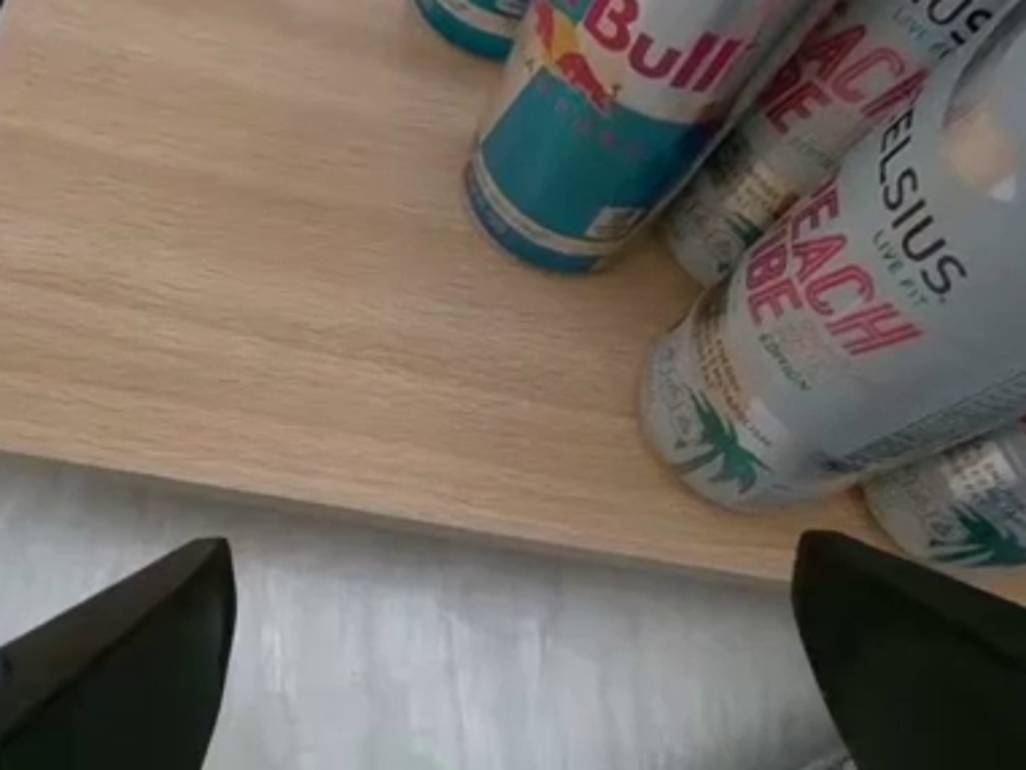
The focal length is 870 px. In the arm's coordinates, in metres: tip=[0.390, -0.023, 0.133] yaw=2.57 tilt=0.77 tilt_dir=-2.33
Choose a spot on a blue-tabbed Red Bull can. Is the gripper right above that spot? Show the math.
Blue-tabbed Red Bull can: pixel (653, 36)
Spot straight below the gripper: (371, 701)
Error right in the picture ~ 0.030 m
Error up in the picture ~ 0.103 m
Picture right, in the arm's axes = (cos(yaw), sin(yaw)) = (cos(2.57), sin(2.57)) = (-0.841, 0.541)
Picture up, in the arm's axes = (-sin(yaw), cos(yaw)) = (-0.541, -0.841)
Move = error right * picture right + error up * picture up = 0.030 * (-0.841, 0.541) + 0.103 * (-0.541, -0.841) = (-0.081, -0.070) m
Goal = tip + move = (0.390, -0.023) + (-0.081, -0.070) = (0.309, -0.093) m
Length of the move = sqrt((-0.081)**2 + (-0.070)**2) = 0.107 m
Lined up (within 0.02 m)? 0.107 >= 0.02, so no
